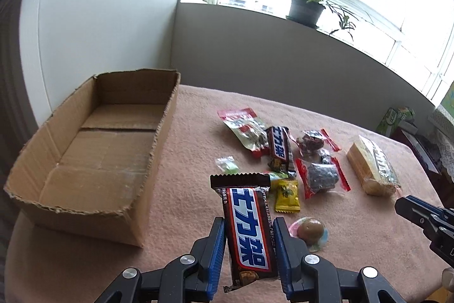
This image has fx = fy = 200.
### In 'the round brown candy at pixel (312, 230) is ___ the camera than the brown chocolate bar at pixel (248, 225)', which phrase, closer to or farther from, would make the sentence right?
Farther from

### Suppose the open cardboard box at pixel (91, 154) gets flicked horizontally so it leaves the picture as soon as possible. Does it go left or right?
Left

